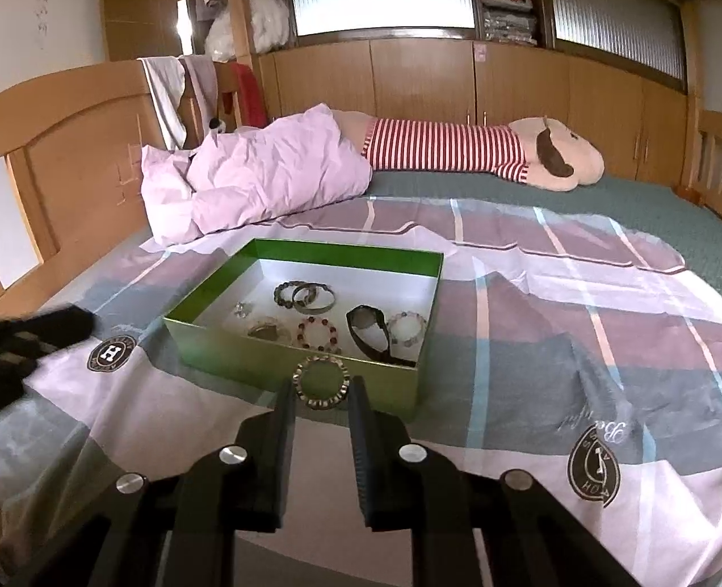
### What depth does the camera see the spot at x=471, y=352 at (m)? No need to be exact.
Approximately 0.38 metres.

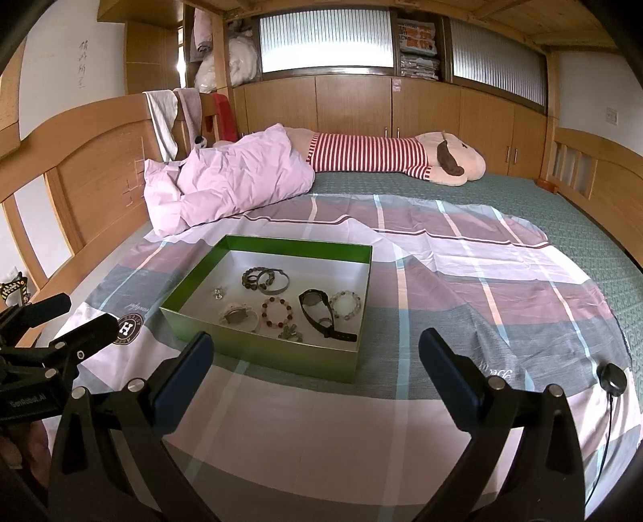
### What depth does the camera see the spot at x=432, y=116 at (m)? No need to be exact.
Approximately 1.02 metres.

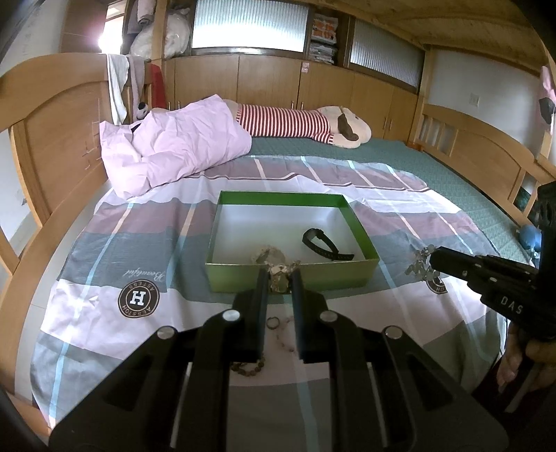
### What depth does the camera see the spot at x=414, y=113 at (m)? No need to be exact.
Approximately 1.37 metres.

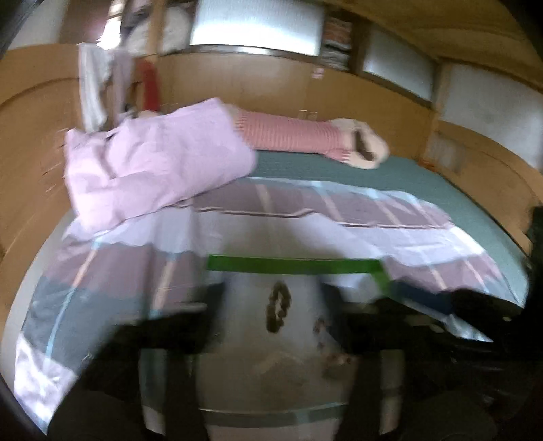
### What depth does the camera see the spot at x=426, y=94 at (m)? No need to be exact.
Approximately 1.09 metres.

